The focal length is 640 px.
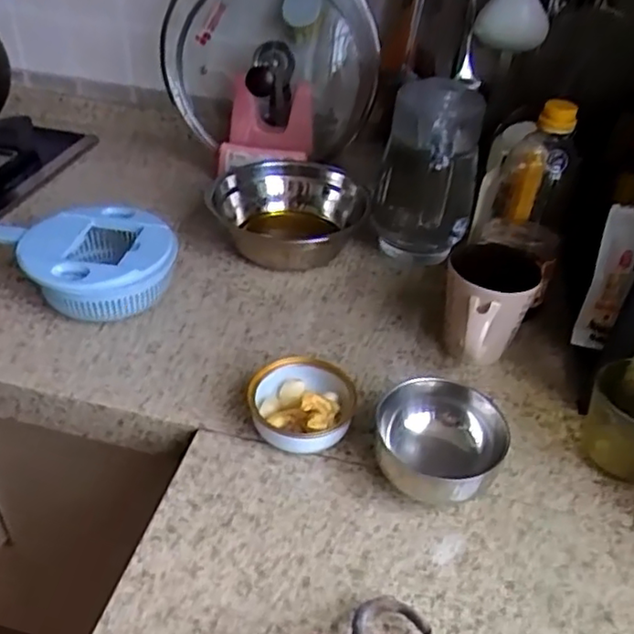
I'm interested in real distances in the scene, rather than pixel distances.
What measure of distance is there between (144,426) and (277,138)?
514 mm

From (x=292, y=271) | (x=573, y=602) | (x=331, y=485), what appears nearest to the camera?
(x=573, y=602)

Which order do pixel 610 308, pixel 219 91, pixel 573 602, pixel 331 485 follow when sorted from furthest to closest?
1. pixel 219 91
2. pixel 610 308
3. pixel 331 485
4. pixel 573 602

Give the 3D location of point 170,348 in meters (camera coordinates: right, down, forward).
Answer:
(-0.157, 0.034, 0.691)

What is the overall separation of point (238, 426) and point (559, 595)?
304 mm

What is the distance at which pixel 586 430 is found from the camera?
62.2cm

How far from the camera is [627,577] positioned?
0.513 meters

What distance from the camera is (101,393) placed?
633 millimetres

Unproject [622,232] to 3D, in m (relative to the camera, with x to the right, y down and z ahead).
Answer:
(0.305, -0.084, 0.644)

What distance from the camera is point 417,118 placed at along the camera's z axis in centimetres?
73.8

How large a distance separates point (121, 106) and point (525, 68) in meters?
0.640

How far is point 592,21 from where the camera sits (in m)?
0.805

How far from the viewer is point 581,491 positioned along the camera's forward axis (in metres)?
0.579

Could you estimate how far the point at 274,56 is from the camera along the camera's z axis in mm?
913

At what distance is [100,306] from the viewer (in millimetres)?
681

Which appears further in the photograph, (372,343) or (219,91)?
(219,91)

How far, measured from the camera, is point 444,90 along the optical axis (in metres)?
0.743

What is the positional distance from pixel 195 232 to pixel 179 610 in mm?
504

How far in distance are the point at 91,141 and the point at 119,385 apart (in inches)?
22.29

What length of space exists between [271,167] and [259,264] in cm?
15.8

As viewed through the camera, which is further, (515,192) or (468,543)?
(515,192)

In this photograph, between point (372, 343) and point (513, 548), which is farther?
point (372, 343)

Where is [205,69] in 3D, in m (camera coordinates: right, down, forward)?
(-0.158, -0.349, 0.911)
